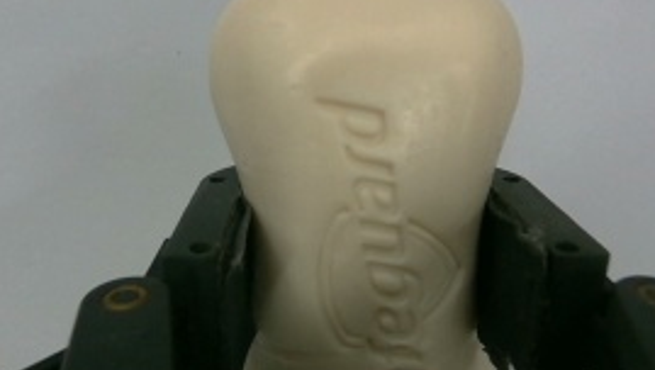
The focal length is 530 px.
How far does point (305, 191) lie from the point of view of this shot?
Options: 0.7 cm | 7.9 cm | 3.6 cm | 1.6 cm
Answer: 7.9 cm
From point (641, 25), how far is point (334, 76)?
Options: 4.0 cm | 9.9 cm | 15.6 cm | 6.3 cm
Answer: 15.6 cm
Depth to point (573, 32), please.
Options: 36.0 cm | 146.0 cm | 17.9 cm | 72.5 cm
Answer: 17.9 cm
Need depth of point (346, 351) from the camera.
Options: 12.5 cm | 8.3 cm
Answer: 8.3 cm
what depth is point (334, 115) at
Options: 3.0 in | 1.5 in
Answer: 3.0 in
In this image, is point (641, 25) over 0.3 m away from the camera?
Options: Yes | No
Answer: No
